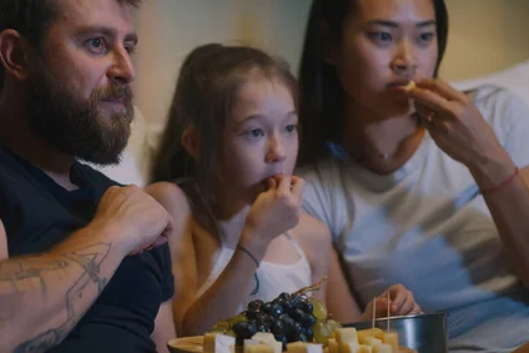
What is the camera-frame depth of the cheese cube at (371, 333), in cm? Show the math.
Opposite edges: (357, 332), (384, 333)
Actual size across the view ≈ 3.1 cm
Apparent size = √((384 - 357)² + (333 - 332)²) = 27 px
Focal length ≈ 1660 px
Distance from the camera = focal length × actual size / apparent size = 1660 × 3.1 / 27 = 190.6 cm
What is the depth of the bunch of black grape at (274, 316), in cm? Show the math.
Opposite edges: (233, 324), (316, 323)
Actual size across the view ≈ 9.6 cm
Apparent size = √((316 - 233)² + (324 - 323)²) = 83 px
Distance from the camera = focal length × actual size / apparent size = 1660 × 9.6 / 83 = 192.0 cm
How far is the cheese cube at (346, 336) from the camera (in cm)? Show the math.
Opposite edges: (334, 336), (357, 336)
Actual size across the view ≈ 2.6 cm
Apparent size = 357 - 334 = 23 px
Distance from the camera = focal length × actual size / apparent size = 1660 × 2.6 / 23 = 187.7 cm
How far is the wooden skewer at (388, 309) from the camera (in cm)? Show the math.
Opposite edges: (389, 290), (388, 331)
Actual size across the view ≈ 5.4 cm
Apparent size = √((389 - 388)² + (331 - 290)²) = 41 px
Distance from the camera = focal length × actual size / apparent size = 1660 × 5.4 / 41 = 218.6 cm
